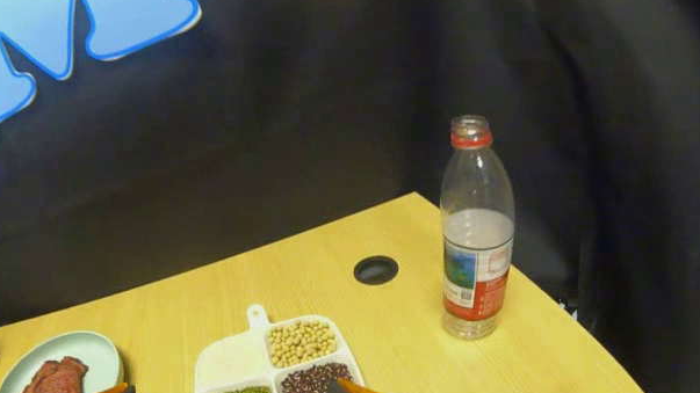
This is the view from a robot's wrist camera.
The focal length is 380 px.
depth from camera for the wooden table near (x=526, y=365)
26.0 centimeters
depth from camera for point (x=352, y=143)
45.6 centimeters
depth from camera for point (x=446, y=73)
46.3 centimeters
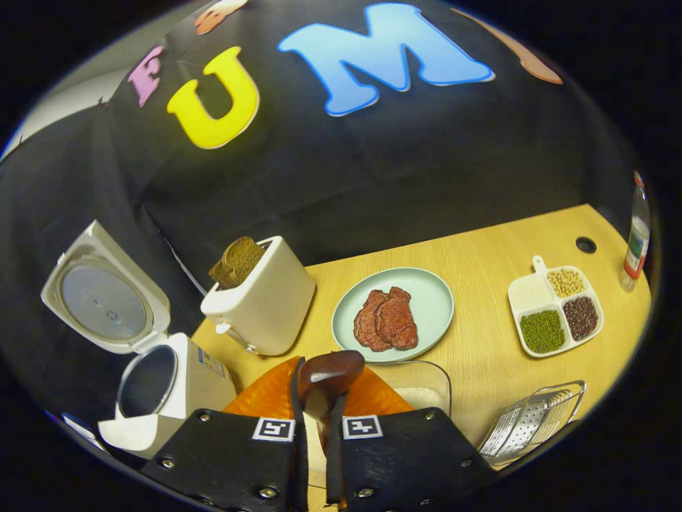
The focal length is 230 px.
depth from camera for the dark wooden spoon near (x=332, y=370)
8.6 centimeters
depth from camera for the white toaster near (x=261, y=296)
34.3 centimeters
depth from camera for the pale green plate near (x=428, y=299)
33.4 centimeters
